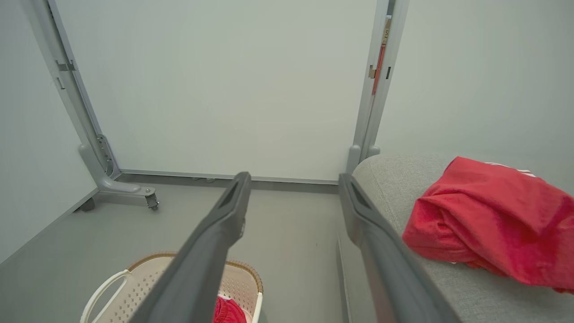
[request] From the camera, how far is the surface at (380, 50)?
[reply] 65 centimetres
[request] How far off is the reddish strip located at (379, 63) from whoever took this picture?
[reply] 66 centimetres
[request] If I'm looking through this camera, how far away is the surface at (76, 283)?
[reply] 57 centimetres
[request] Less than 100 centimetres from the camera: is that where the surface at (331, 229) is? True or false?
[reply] True
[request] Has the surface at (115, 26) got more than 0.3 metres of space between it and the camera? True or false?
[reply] True
